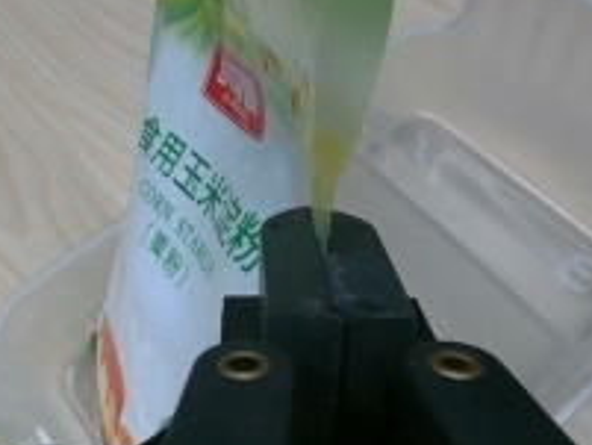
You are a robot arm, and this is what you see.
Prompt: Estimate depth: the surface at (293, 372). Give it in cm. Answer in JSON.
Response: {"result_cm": 7.2}

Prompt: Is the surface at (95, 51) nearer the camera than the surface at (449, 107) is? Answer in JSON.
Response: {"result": false}

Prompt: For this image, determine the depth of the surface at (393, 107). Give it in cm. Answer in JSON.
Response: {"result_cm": 30.1}

